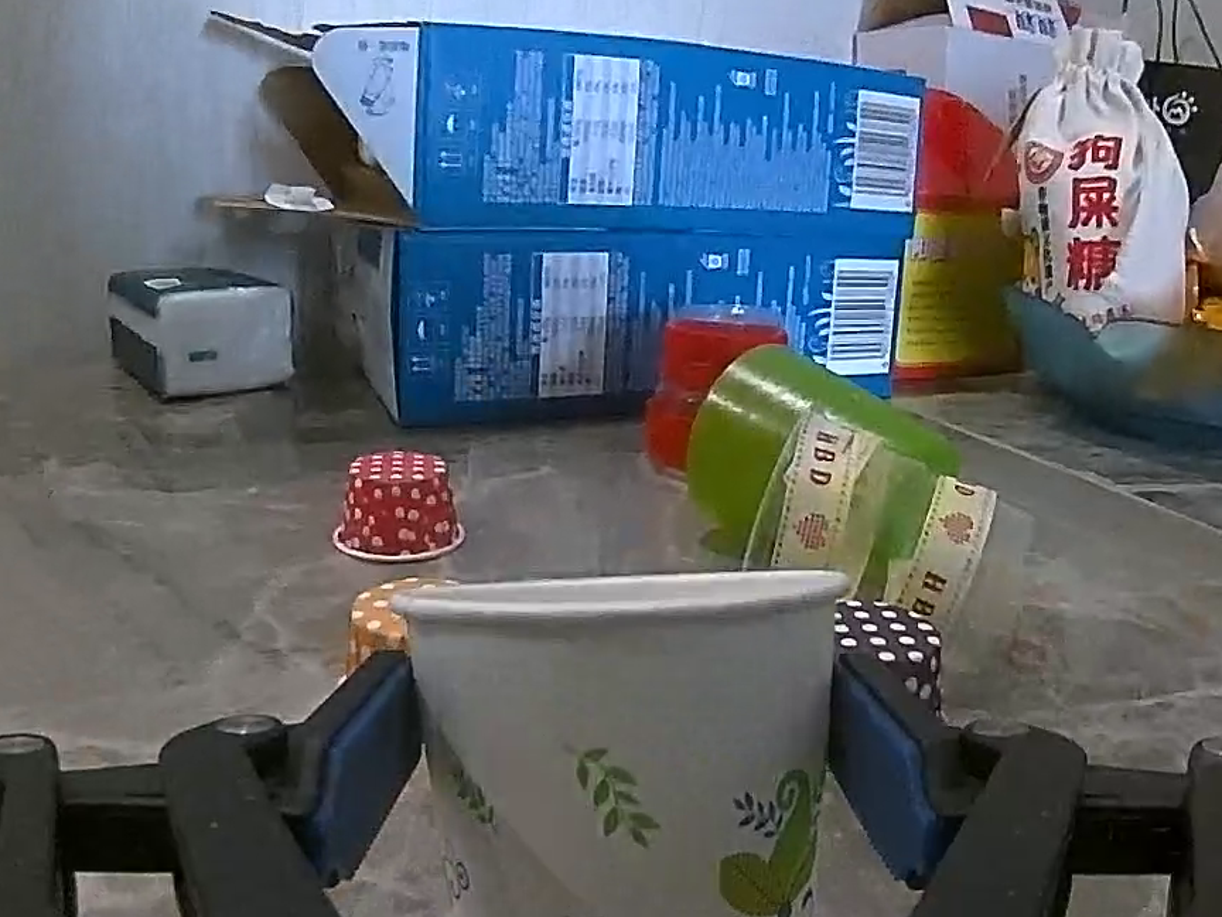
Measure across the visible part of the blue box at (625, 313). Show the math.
Actual size ≈ 9.6 cm
Edges: (624, 232), (627, 408)
Size in pixels = √((627 − 624)² + (408 − 232)²) = 176 px
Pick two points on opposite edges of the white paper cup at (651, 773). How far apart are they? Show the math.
Actual size ≈ 5.0 cm
Edges: (433, 782), (823, 766)
Size in pixels = √((823 − 433)² + (782 − 766)²) = 390 px
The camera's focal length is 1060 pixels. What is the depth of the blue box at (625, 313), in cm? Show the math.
Distance = focal length × actual size / size in pixels = 1060 × 9.6 / 176 = 57.8 cm
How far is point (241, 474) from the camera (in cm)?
46.4
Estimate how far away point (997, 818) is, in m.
0.082
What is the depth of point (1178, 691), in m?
0.289
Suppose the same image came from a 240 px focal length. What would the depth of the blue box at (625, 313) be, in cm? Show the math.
Distance = focal length × actual size / size in pixels = 240 × 9.6 / 176 = 13.1 cm
